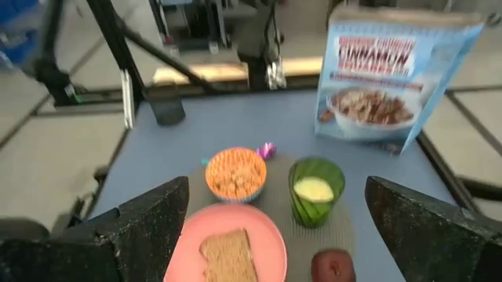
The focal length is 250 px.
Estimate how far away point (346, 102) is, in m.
0.530
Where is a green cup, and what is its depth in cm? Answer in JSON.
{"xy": [311, 211], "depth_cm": 40.2}
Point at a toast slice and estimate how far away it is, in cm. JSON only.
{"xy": [225, 247], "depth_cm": 43.1}
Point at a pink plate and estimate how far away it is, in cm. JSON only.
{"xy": [223, 218], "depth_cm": 47.0}
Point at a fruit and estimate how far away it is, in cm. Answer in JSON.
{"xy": [332, 269], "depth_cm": 34.4}
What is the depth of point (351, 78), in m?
0.486
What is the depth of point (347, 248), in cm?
43.0
